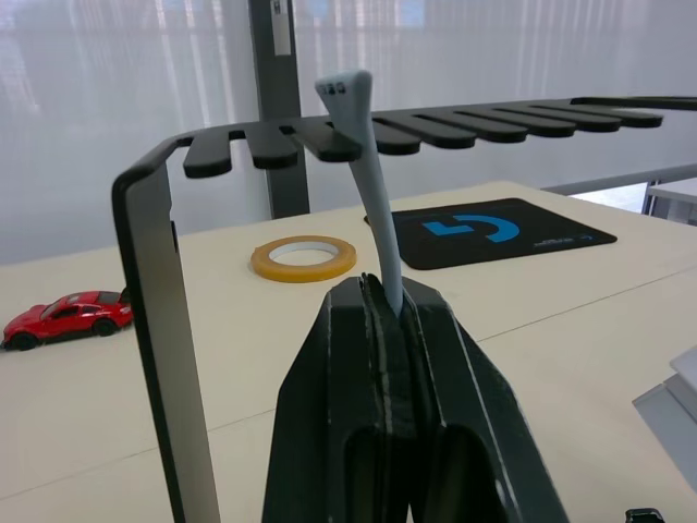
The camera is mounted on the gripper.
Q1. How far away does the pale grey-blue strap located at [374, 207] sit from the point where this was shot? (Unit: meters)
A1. 0.072 metres

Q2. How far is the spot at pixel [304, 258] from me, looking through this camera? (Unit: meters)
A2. 0.484 metres

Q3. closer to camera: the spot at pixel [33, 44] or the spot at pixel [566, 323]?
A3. The spot at pixel [566, 323]

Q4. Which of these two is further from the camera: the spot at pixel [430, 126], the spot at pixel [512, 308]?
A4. The spot at pixel [512, 308]

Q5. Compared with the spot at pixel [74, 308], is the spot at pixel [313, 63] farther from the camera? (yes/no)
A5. Yes

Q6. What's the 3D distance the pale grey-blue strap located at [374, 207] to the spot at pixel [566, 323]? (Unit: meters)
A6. 0.318 metres

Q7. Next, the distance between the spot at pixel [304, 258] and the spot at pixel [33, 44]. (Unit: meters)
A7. 0.506 metres

